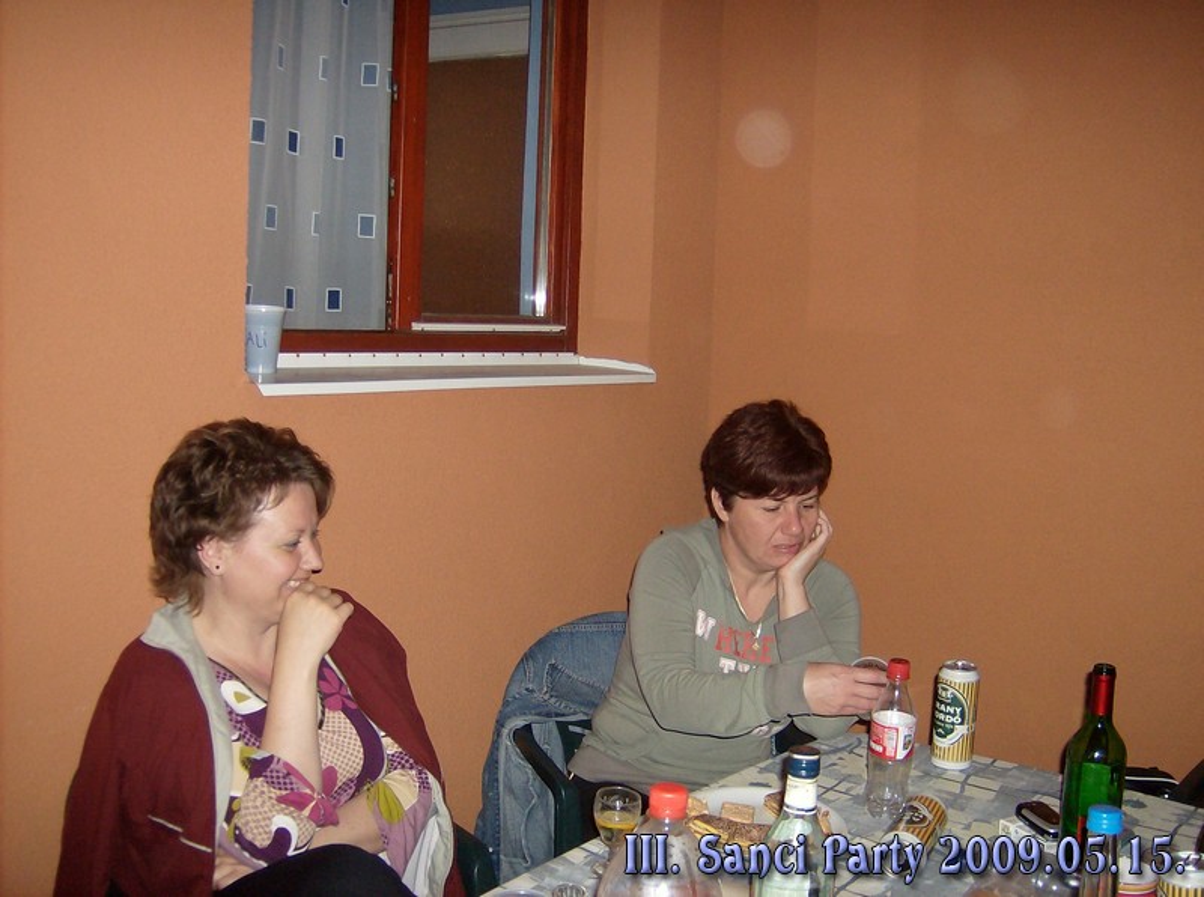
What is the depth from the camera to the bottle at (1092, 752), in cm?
167.8
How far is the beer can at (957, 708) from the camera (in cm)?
207.7
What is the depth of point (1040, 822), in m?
1.784
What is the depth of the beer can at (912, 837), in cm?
170.0
